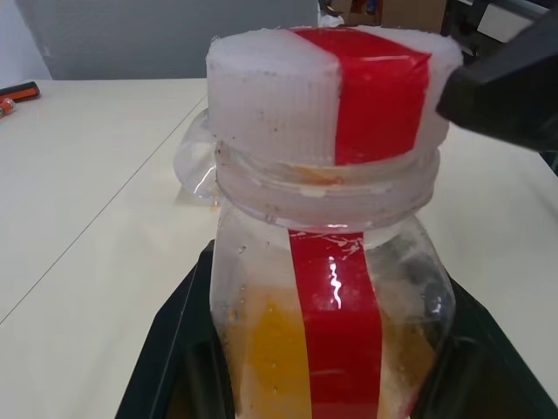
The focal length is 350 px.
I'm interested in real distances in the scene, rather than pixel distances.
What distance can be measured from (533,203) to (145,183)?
0.330m

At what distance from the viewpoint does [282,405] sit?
2.56 inches

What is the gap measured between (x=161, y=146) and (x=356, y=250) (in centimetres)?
37.2

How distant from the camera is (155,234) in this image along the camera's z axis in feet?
0.883

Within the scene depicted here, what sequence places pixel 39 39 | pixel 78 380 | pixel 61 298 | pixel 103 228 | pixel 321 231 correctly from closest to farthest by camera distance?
pixel 321 231 < pixel 78 380 < pixel 61 298 < pixel 103 228 < pixel 39 39

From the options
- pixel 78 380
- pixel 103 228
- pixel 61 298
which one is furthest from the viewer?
pixel 103 228

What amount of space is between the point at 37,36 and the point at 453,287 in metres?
0.892

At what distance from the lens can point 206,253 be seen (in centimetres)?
7.8

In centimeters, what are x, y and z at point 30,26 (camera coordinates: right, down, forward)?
(-50.3, -36.4, 67.5)

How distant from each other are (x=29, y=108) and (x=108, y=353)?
20.25 inches

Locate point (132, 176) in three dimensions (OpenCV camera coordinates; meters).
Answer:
(-0.151, -0.033, 0.343)

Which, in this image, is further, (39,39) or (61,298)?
(39,39)

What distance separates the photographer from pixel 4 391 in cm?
17.6

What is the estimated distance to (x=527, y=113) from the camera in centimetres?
6.5

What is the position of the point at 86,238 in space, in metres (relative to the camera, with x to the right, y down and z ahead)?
(-0.155, 0.023, 0.271)

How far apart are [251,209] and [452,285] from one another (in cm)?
4.4

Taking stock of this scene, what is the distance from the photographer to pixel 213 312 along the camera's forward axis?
0.213ft

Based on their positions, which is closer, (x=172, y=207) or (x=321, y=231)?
(x=321, y=231)

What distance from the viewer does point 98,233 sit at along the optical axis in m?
0.275

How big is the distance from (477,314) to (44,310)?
24.6 cm

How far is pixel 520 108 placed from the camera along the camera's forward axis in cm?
6.4

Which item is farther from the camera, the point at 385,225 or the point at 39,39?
the point at 39,39

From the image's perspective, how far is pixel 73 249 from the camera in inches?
10.29
